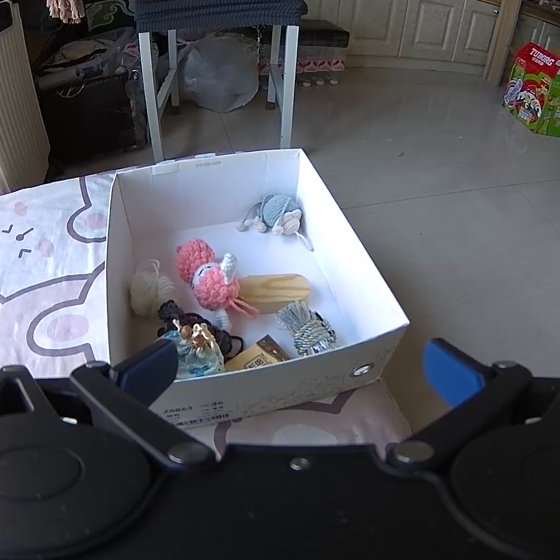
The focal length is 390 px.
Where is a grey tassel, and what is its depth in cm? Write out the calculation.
Position in the image: (309, 328)
Edges: (291, 337), (324, 318)
Span in pixels = sqrt((324 - 291)^2 + (337 - 318)^2) = 38 px
Real span: about 4.1 cm
Depth = focal length * real span / span in pixels = 390 * 4.1 / 38 = 42.1 cm
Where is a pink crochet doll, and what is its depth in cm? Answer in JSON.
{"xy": [213, 281], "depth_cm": 40.1}
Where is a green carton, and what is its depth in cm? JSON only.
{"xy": [545, 96], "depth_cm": 126.1}
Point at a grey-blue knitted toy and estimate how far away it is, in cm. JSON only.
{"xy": [278, 209], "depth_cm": 54.5}
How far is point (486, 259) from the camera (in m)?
0.804
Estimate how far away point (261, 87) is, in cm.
126.7
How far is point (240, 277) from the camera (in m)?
0.494
